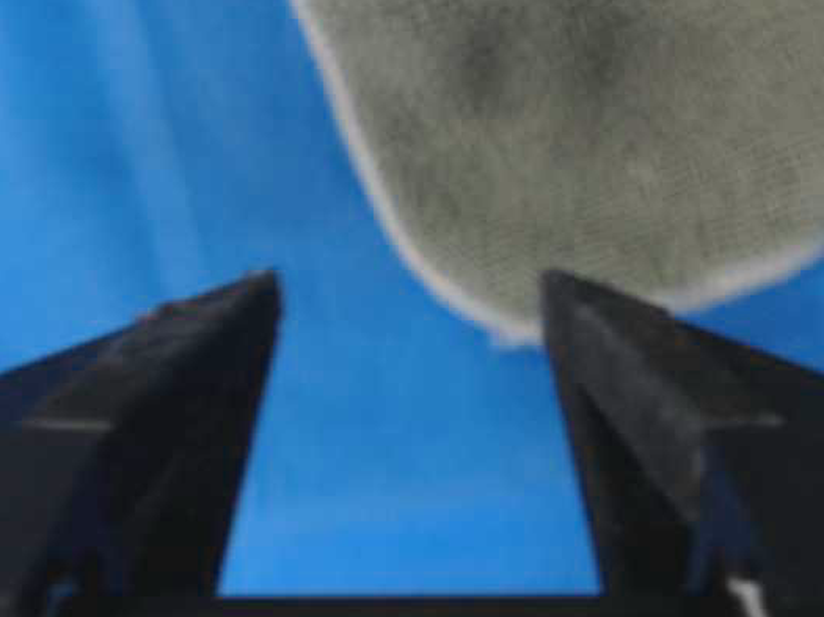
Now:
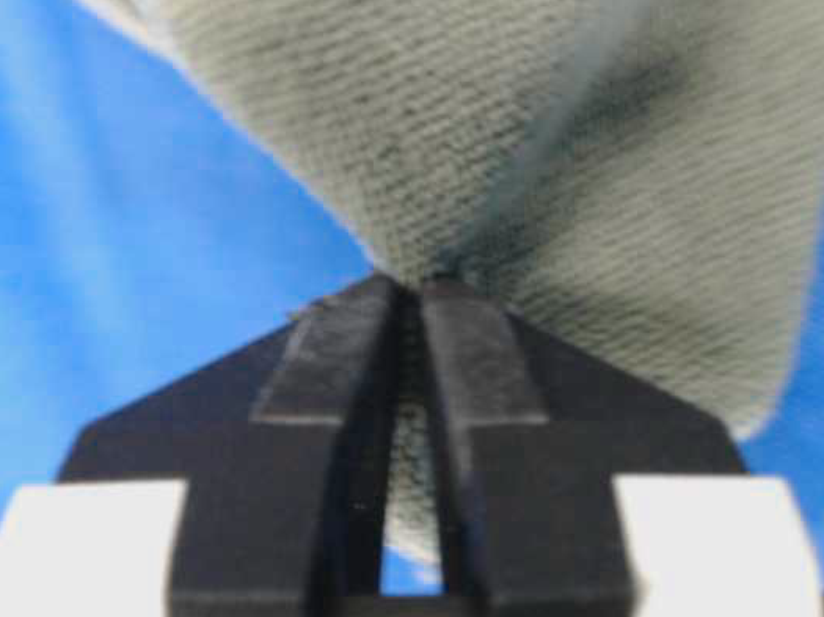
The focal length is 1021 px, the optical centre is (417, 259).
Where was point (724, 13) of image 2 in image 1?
out of view
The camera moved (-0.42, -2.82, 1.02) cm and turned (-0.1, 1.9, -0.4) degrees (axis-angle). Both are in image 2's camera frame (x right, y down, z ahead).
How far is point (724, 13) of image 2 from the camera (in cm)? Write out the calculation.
Same point in image 1: out of view, so can't triangulate
Estimated depth ≈ 17.1 cm
